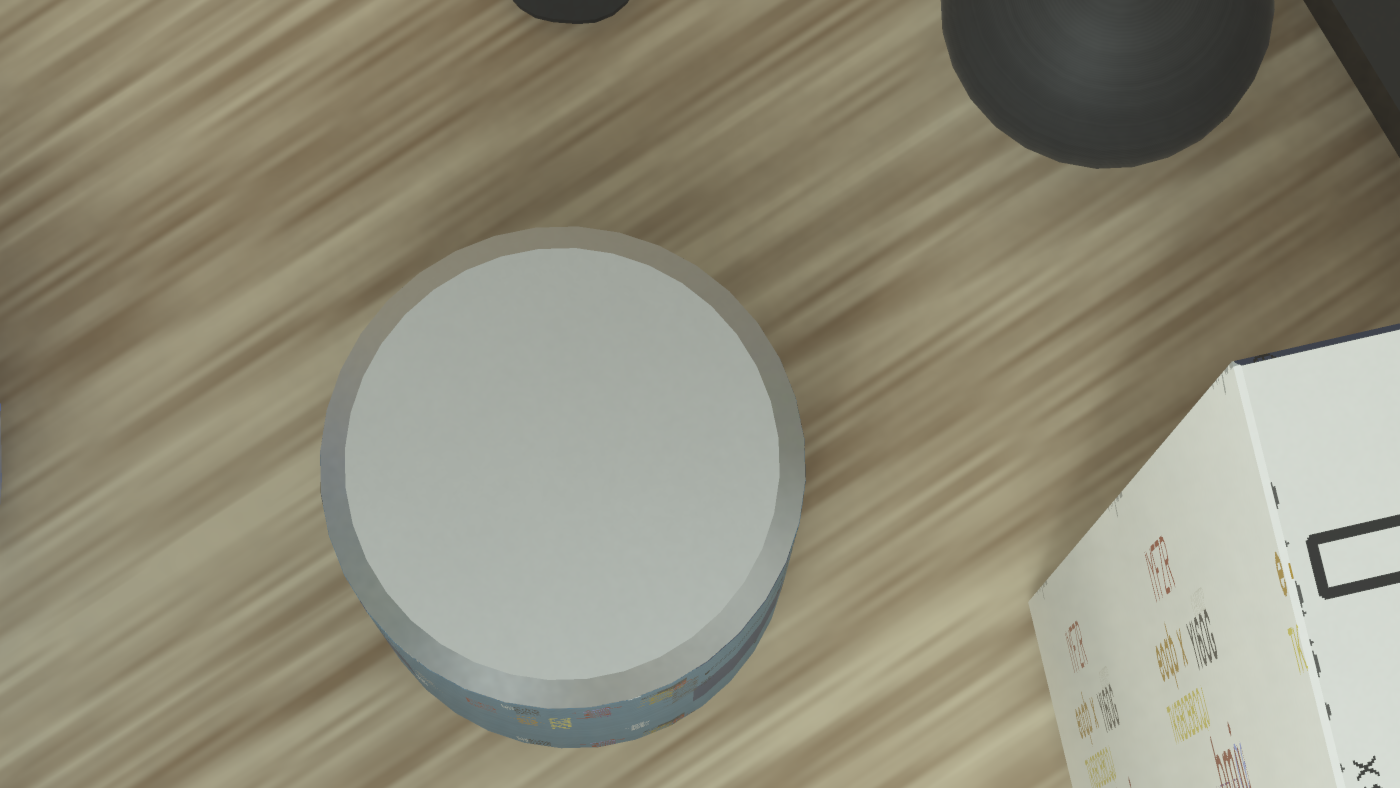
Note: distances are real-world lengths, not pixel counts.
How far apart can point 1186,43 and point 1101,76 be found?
0.015 m

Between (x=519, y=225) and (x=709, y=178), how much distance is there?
34 millimetres

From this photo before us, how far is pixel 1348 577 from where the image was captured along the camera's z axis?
1.753 ft

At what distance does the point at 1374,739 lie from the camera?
20.94 inches

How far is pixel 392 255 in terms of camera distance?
0.846 metres

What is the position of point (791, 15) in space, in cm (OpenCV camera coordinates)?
(1.6, -6.7, 85.2)

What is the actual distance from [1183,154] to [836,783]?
0.415 ft

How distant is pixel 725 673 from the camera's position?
0.797 metres

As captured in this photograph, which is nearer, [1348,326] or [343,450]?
[343,450]

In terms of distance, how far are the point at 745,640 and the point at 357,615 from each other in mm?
96

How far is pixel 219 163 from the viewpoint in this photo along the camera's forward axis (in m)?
0.847

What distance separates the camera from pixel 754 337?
2.412 feet

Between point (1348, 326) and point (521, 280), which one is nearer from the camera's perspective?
point (521, 280)

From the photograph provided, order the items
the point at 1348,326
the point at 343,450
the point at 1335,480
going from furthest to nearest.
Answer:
1. the point at 1348,326
2. the point at 343,450
3. the point at 1335,480

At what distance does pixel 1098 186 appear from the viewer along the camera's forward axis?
84.8 centimetres

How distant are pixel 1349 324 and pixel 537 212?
0.144 meters

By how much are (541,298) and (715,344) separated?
2.7cm

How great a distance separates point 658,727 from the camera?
82.2 cm

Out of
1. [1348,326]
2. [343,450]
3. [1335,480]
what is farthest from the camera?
[1348,326]

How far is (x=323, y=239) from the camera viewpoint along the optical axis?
0.846 meters

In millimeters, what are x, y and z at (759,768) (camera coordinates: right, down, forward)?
(10, 65, 834)

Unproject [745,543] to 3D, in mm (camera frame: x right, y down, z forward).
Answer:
(7, 23, 729)
